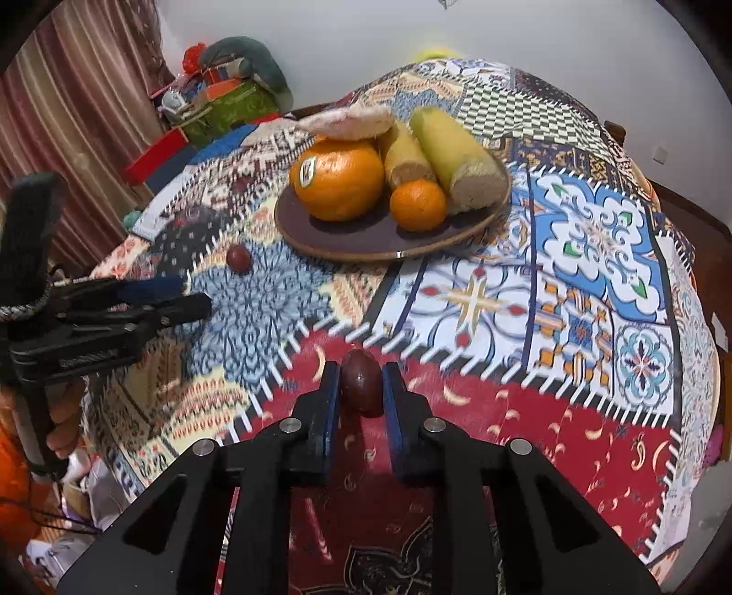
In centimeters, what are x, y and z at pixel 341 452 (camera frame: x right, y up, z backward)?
(-0.7, -6.6, -11.3)

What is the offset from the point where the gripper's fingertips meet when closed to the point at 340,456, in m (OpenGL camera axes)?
(-0.009, -0.031, 0.018)

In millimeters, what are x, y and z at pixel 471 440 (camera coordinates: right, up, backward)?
(34, -41, -72)

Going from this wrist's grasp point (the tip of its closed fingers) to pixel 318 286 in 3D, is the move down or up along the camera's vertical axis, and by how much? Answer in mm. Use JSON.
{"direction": "up", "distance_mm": 47}

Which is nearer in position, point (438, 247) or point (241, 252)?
point (438, 247)

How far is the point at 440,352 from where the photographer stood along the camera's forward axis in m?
0.132

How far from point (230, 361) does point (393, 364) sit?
9.9 centimetres

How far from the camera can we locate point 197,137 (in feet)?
4.113

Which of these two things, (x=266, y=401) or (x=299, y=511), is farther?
(x=266, y=401)

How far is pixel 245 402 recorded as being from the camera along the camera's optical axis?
0.136 meters

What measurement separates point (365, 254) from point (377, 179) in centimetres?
6.2

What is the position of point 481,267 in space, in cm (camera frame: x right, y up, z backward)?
(7.3, 2.1, -15.6)

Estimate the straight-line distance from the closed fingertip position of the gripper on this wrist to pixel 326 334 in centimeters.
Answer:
3.6

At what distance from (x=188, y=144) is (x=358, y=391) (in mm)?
1240

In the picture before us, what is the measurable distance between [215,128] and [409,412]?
1.688 meters

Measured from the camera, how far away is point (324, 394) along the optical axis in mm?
97

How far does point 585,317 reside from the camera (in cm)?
12.4

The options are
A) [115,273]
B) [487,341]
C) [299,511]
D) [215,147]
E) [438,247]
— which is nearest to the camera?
[299,511]

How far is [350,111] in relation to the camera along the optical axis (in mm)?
155

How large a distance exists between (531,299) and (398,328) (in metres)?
0.076

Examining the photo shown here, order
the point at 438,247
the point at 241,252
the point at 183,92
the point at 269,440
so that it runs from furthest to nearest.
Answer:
the point at 183,92, the point at 241,252, the point at 438,247, the point at 269,440

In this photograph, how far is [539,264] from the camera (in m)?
0.146

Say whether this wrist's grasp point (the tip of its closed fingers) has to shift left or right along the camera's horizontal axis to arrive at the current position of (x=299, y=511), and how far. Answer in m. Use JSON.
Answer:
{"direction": "left", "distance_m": 0.026}

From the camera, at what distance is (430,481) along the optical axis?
2.56 inches

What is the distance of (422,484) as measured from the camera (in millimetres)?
66

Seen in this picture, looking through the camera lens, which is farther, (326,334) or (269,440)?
(326,334)

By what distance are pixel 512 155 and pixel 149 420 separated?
37.3cm
